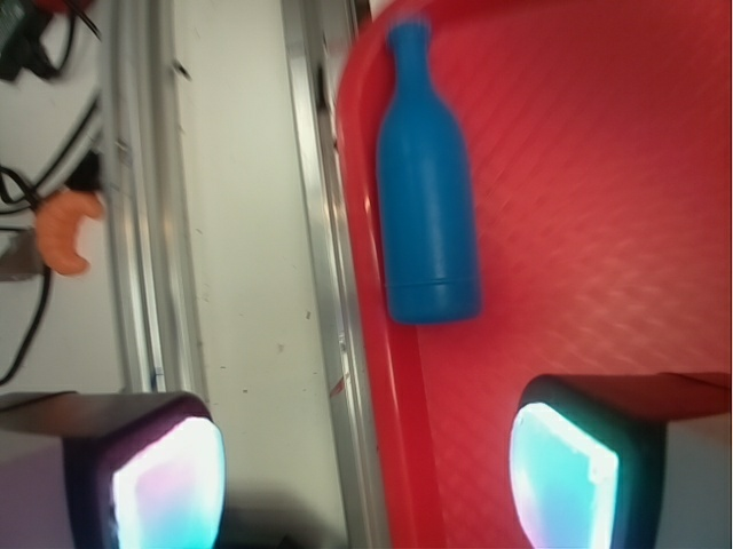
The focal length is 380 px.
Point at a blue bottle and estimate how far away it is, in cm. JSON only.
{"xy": [424, 174], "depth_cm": 13.3}
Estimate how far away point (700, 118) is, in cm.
12.6
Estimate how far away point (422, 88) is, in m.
0.139
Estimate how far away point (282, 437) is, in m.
0.179
